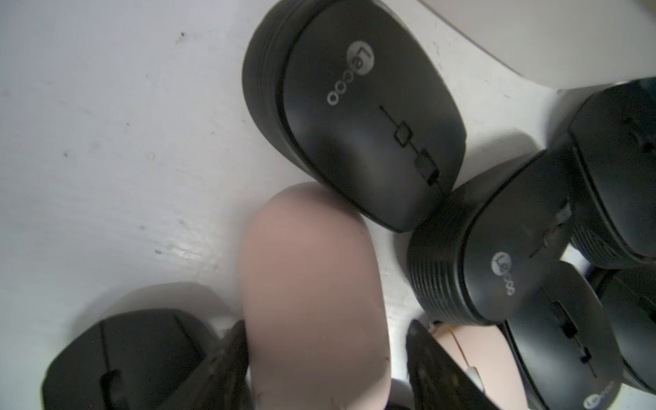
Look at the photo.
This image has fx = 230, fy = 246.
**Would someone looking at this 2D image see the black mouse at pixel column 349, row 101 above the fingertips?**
Yes.

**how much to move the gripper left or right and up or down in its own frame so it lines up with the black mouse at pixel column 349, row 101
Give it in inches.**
Right: 0.3 inches, then up: 3.2 inches.

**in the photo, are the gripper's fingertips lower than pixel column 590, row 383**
No.

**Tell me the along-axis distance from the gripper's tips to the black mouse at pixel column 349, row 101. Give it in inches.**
0.6 inches.

